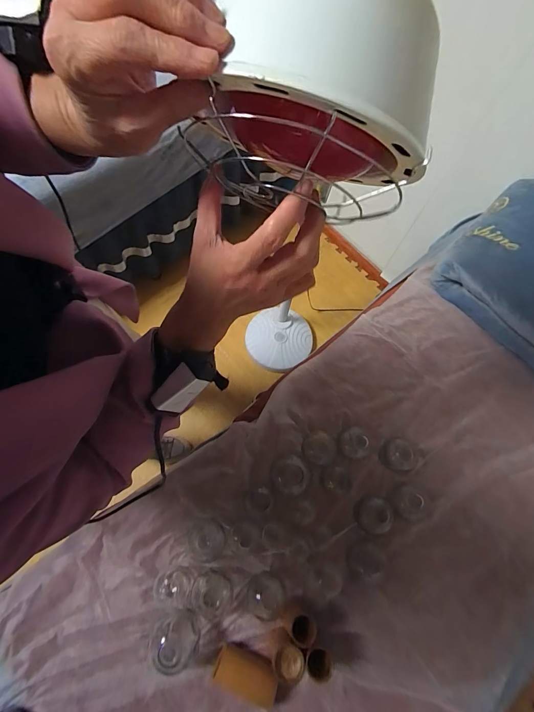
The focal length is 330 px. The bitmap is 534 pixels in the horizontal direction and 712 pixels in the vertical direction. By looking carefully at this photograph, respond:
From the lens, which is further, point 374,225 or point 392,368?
point 374,225

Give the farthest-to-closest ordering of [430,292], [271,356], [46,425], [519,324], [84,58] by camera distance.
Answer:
[271,356]
[430,292]
[519,324]
[46,425]
[84,58]

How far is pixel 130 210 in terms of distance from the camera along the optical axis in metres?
1.05

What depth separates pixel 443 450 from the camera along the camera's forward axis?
2.306 ft

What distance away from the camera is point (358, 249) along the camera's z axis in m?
1.51

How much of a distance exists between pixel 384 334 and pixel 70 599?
823mm

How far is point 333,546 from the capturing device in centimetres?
60.9

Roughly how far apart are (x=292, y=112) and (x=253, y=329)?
1.17 m

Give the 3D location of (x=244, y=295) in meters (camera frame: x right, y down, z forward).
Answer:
(-0.020, -0.053, 0.286)

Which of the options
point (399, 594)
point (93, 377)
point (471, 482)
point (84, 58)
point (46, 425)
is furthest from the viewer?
point (471, 482)

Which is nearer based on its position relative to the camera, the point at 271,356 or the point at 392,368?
the point at 392,368

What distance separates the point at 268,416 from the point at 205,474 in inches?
6.83

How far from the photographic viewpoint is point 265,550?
62.7 cm

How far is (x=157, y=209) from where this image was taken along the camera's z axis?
1.21 meters

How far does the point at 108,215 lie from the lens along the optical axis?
1.02m

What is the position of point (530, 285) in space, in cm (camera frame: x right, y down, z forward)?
(59.0, -15.8, 73.7)

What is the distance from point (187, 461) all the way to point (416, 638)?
509 millimetres

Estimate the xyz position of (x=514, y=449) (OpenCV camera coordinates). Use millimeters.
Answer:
(529, 200, 703)

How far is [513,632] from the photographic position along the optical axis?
0.59 m

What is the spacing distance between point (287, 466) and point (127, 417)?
384 mm

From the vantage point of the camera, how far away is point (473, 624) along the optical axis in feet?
1.89

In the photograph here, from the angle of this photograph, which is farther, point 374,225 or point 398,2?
point 374,225

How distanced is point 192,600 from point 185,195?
4.022 feet
